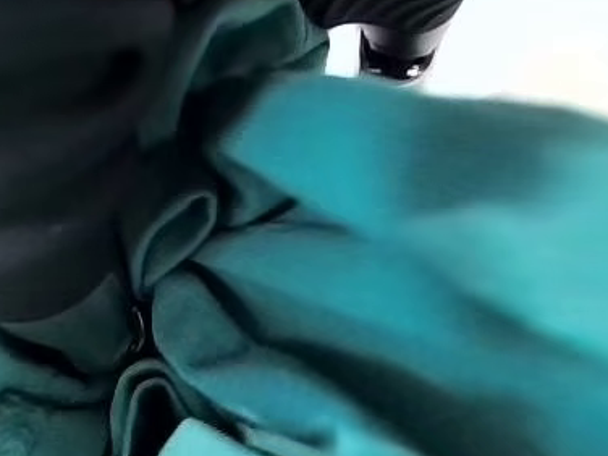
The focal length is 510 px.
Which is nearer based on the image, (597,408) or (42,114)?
(42,114)

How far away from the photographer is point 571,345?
0.302 feet

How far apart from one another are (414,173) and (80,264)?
63mm

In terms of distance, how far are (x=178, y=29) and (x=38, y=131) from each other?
2.5 cm

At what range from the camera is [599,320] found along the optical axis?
9.1 cm

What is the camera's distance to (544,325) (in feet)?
0.308

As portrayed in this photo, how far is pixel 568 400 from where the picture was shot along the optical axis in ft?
0.299

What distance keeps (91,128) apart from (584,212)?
0.081 meters

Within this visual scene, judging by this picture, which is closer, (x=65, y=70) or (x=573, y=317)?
(x=65, y=70)

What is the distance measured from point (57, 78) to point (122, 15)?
0.011m

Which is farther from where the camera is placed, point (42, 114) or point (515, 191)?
point (515, 191)

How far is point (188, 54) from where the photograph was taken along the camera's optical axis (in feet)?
0.255

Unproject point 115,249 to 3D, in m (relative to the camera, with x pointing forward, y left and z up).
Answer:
(0.086, 0.033, -0.004)

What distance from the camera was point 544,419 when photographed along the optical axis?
3.61 inches

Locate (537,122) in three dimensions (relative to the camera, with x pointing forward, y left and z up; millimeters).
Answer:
(100, -41, 18)

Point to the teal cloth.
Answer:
(398,384)

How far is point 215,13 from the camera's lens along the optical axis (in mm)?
78

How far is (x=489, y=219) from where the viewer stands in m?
0.097
